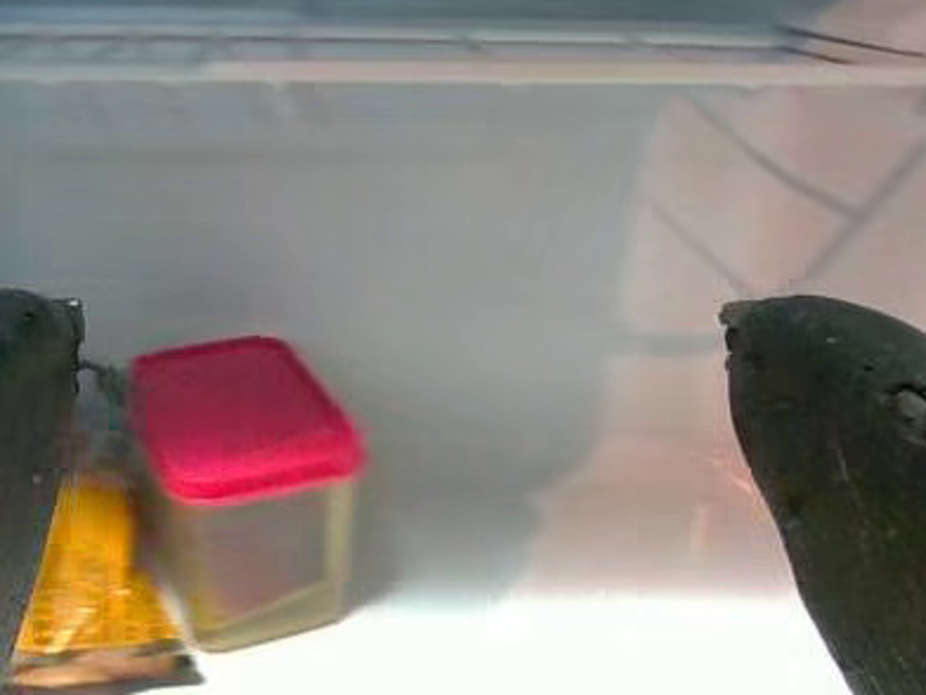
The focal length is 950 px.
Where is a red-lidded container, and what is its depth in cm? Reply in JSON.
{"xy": [253, 452], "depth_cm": 29.8}
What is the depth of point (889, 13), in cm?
29.3
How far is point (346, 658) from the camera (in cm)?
30.5
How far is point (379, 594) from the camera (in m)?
0.333
